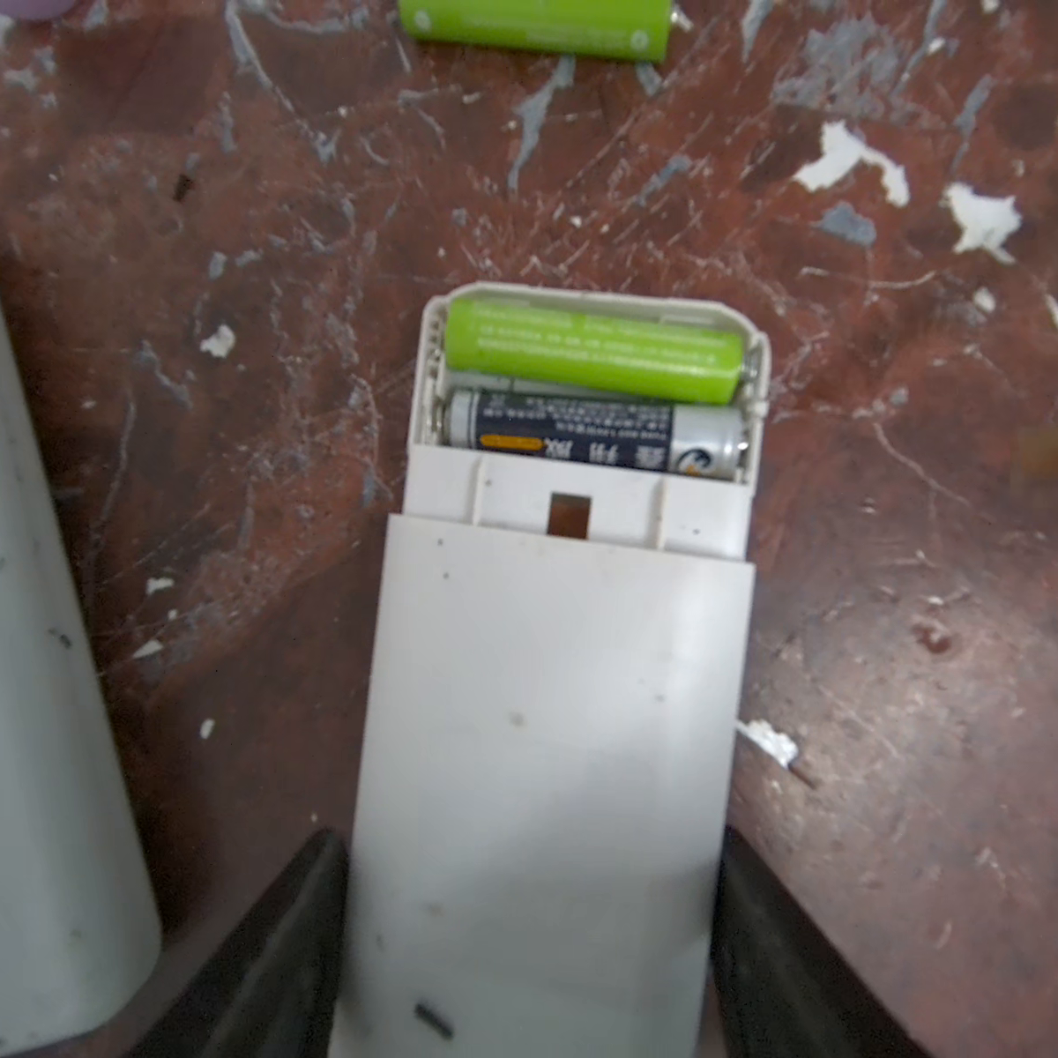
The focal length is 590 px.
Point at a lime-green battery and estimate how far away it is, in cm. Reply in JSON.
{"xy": [595, 353], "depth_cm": 8.4}
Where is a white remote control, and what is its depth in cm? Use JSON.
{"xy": [545, 715], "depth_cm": 8.0}
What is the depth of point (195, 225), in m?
0.106
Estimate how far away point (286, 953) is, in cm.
7.1
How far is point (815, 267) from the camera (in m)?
0.095
